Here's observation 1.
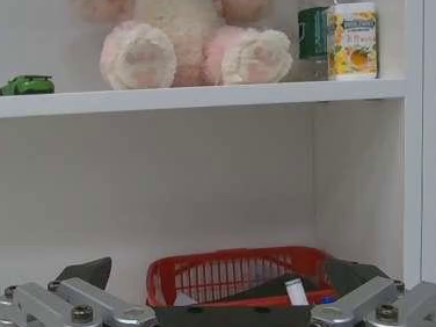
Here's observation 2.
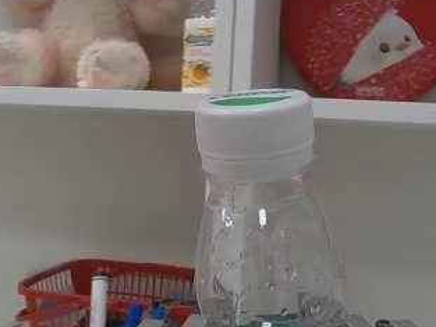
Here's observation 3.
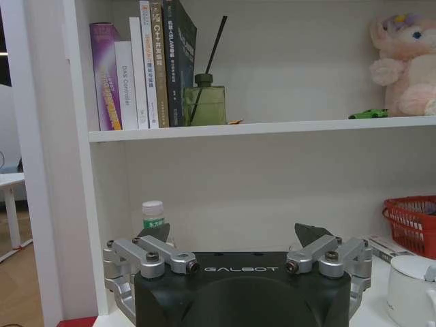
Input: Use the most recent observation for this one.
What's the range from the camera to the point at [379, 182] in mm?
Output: 795 mm
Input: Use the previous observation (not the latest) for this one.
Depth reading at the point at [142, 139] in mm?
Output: 799 mm
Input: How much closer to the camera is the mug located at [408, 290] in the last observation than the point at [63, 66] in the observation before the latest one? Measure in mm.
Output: 243 mm
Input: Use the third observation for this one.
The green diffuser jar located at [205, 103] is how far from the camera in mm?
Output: 596 mm
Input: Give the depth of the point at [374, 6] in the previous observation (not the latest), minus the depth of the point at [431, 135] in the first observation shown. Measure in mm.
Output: 188 mm
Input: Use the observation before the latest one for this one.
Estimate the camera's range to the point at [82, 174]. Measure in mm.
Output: 824 mm
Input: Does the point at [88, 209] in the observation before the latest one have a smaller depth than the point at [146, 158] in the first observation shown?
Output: no
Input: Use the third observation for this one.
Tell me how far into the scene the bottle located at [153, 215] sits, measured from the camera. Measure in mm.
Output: 515 mm
